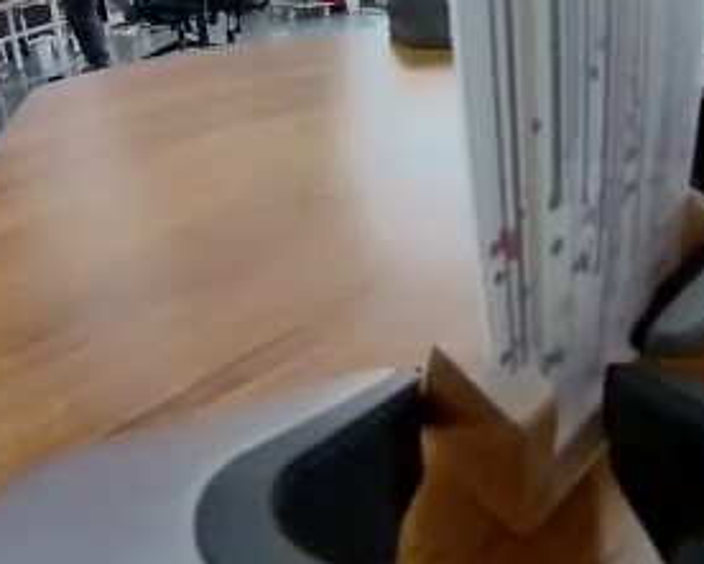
distance from camera to pixel column 218, row 269: 20.9 centimetres
the upright card at column 562, row 113 observed depth: 6.6 centimetres
pixel column 539, row 514 camera depth: 9.6 centimetres
pixel column 396, row 307 vs pixel column 422, row 225 farther: Pixel column 422, row 225
